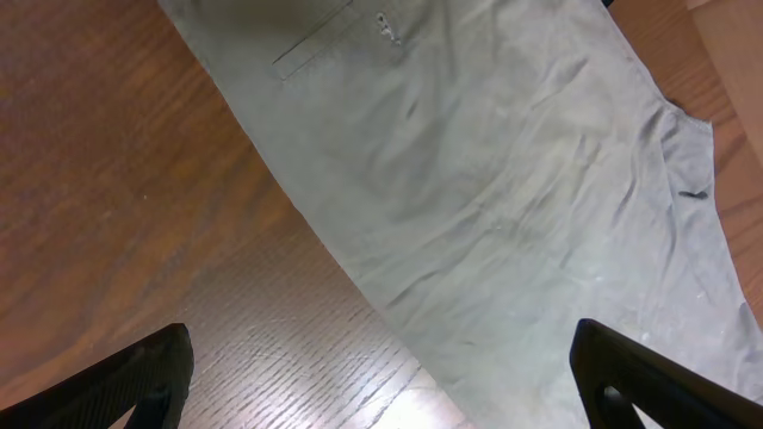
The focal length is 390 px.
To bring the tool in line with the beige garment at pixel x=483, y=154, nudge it right.
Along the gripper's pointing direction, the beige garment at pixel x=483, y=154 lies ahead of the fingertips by 178 millimeters.
